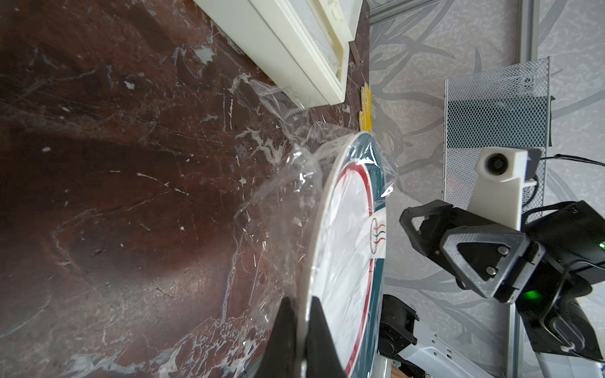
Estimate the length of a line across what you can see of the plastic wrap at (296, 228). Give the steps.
Physical size ~ 16.9 cm
Opposite edges: (236, 222), (385, 239)
Apparent size = sqrt((385 - 236)**2 + (239 - 222)**2) = 150 px
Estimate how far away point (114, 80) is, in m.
0.15
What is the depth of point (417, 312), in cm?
69.2
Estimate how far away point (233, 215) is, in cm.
24.2
